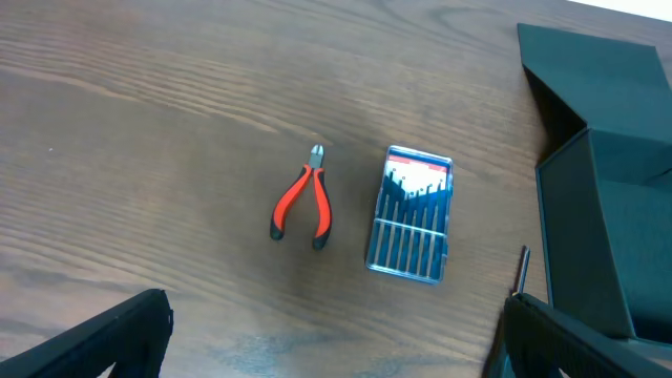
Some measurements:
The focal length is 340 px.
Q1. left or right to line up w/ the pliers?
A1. left

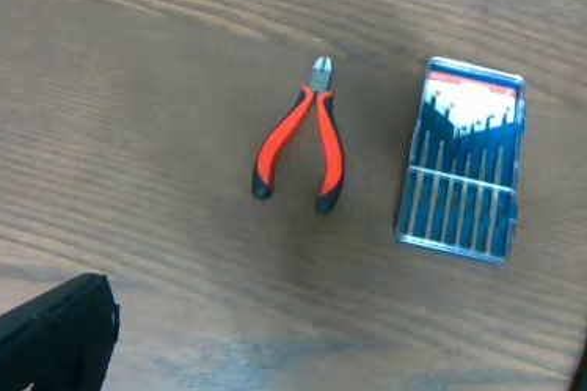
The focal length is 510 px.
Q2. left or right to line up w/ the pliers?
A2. left

